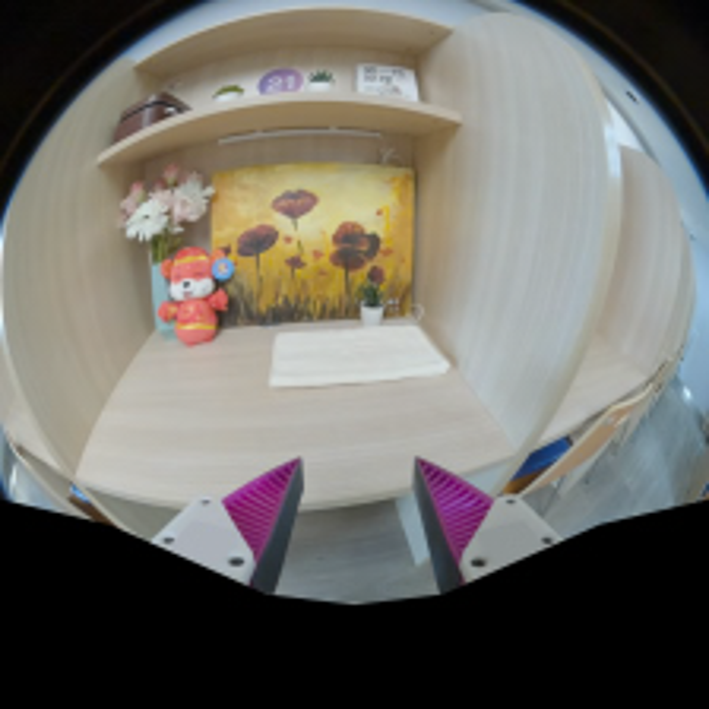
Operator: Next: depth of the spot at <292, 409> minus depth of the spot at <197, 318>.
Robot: -113 millimetres
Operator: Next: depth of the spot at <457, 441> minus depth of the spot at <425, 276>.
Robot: -245 millimetres
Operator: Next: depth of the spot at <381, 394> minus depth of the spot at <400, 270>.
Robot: -193 millimetres
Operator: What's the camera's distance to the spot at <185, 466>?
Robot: 312 millimetres
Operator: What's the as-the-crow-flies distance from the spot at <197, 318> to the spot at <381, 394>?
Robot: 427 millimetres
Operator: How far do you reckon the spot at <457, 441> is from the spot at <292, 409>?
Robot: 261 millimetres
